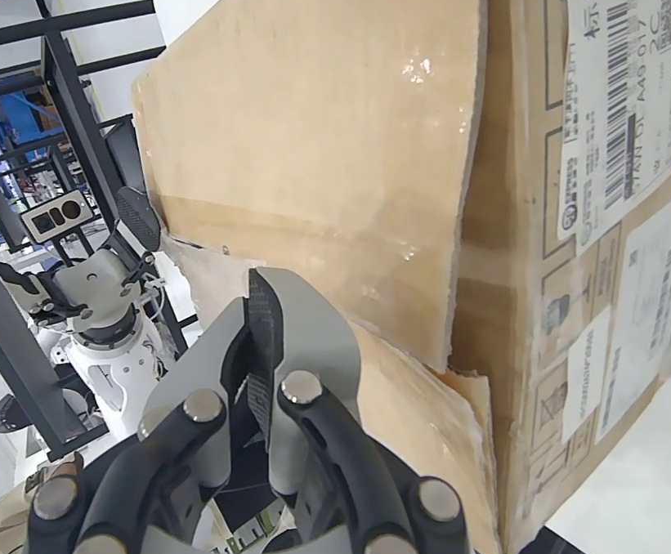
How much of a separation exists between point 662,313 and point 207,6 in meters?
0.490

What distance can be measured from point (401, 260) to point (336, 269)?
0.110ft

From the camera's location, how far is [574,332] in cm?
14.0

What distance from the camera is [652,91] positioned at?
131mm

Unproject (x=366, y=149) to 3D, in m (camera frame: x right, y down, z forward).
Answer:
(0.008, -0.036, 0.117)

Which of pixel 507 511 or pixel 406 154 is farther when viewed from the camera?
pixel 507 511

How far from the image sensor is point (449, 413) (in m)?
0.134

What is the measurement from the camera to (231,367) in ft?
0.310

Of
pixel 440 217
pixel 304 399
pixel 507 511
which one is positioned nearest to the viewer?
pixel 304 399

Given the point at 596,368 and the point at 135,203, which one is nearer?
the point at 596,368

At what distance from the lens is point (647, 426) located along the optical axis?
0.278 meters

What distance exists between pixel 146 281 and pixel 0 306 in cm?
60.3

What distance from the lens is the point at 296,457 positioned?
84mm

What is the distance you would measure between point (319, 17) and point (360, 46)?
0.066ft

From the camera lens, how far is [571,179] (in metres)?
0.112

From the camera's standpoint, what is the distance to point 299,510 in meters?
0.088

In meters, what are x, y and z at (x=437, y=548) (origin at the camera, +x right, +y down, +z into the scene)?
(0.016, 0.044, 0.066)

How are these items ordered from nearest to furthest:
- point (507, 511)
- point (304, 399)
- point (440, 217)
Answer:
point (304, 399)
point (440, 217)
point (507, 511)

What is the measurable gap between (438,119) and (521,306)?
0.056 meters

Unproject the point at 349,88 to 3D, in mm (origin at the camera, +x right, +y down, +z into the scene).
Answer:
(4, -53, 115)

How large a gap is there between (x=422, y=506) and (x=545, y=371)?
0.082m

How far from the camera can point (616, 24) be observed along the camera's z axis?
10.8cm
